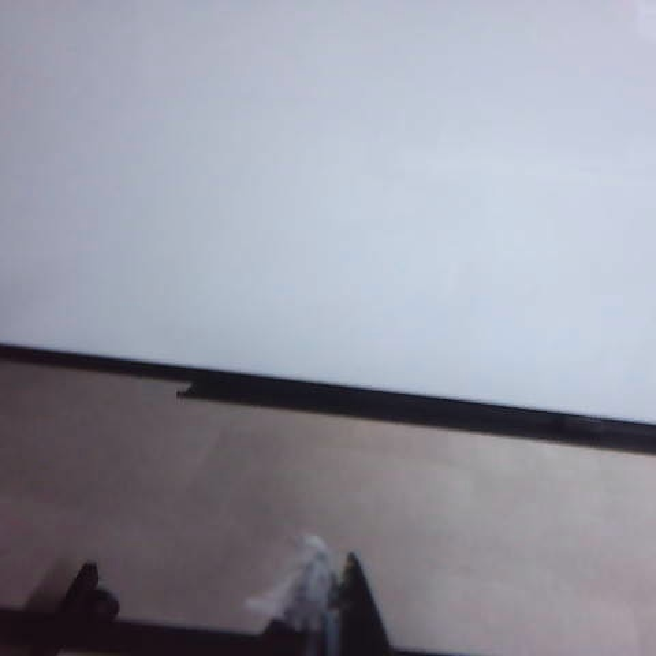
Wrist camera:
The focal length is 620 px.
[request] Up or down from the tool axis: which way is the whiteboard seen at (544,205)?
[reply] Down.
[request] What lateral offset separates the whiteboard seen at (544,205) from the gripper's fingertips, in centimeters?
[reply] Right 11.2 cm.
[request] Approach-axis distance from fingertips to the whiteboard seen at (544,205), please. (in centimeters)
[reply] 36.5 cm.
